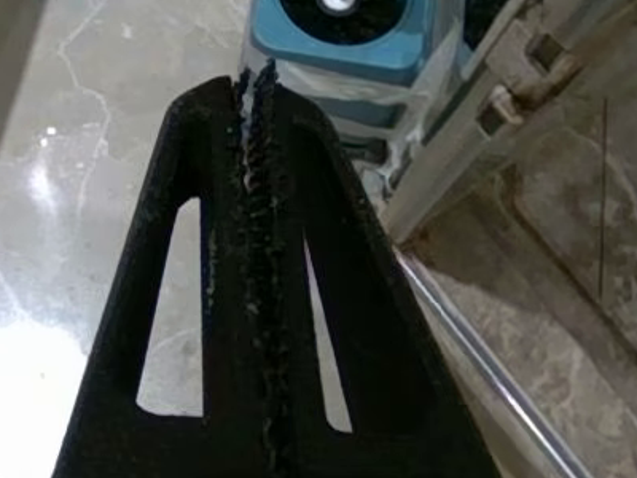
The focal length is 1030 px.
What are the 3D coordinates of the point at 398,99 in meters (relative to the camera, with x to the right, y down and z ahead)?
(0.044, -0.084, 0.628)

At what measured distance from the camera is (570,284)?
0.747 m

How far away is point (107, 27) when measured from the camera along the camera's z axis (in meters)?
0.761

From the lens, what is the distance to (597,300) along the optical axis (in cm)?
73.7

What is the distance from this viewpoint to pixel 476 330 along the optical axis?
69.0cm

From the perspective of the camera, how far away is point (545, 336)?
0.696m

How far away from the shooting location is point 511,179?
2.485 feet

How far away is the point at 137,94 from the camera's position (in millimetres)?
749

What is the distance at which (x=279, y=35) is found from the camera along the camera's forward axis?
595mm

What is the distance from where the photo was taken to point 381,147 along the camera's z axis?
689 mm

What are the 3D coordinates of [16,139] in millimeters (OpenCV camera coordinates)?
(-219, -72, 719)
